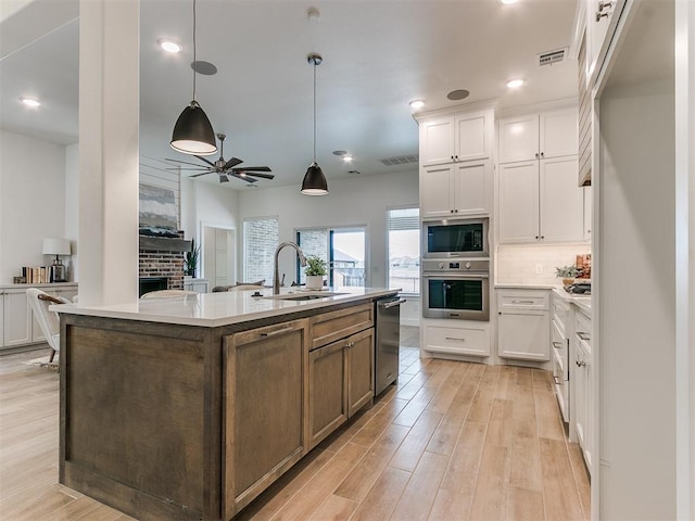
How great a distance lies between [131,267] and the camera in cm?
203

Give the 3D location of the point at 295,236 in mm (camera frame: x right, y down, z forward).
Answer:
(-1182, -560, 8344)

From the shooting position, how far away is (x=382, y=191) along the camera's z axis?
7383 mm

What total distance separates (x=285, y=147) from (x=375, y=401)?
4288 mm

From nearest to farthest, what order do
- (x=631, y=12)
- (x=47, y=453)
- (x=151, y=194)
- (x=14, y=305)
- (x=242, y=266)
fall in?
(x=631, y=12) → (x=47, y=453) → (x=14, y=305) → (x=151, y=194) → (x=242, y=266)

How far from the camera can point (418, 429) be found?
2.50 meters

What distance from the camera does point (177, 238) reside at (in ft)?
20.3

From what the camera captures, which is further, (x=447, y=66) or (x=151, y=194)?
(x=151, y=194)

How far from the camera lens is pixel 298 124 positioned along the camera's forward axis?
4.91 m

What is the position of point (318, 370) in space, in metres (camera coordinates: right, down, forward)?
(-0.16, 0.63, 2.08)

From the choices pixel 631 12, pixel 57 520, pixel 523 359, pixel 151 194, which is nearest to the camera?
pixel 631 12

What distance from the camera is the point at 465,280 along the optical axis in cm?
420

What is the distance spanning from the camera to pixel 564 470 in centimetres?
199

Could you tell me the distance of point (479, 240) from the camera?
4141 millimetres

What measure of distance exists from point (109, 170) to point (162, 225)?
4.49 m

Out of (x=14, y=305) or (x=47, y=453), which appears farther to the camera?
(x=14, y=305)

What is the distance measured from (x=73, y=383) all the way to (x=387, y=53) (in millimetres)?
3317

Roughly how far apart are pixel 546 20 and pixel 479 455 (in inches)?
123

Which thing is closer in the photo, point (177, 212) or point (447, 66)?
point (447, 66)

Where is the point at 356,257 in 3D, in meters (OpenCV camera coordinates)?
(0.20, -0.06, 7.72)

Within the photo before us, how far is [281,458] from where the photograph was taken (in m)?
1.78

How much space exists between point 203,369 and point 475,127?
13.0ft

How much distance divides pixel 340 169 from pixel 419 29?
14.2ft
